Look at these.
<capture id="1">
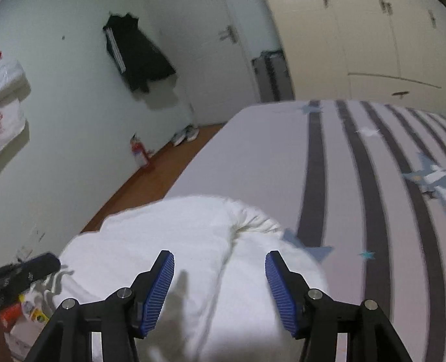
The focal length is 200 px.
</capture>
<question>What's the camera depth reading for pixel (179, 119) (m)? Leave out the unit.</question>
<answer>2.43</answer>
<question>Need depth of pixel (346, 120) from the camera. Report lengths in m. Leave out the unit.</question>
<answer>0.43</answer>
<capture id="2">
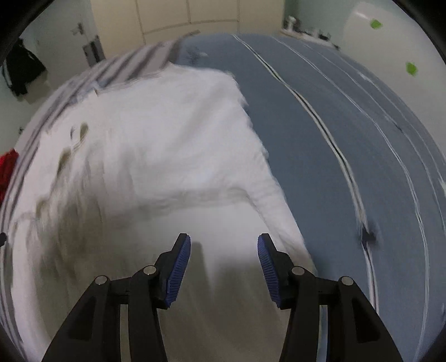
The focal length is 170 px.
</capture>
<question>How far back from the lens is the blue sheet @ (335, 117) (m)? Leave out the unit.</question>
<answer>0.24</answer>
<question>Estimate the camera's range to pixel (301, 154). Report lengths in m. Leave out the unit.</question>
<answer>0.19</answer>
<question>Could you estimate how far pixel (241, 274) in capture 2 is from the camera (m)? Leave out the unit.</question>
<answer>0.14</answer>
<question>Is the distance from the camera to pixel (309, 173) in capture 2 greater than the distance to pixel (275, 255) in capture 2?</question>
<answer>Yep.</answer>
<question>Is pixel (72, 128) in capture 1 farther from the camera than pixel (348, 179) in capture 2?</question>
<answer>Yep.</answer>
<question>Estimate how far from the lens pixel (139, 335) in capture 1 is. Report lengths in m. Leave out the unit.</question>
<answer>0.05</answer>
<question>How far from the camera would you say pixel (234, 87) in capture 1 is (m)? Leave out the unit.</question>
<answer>1.96</answer>
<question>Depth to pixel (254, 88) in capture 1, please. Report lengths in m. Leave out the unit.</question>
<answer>1.90</answer>
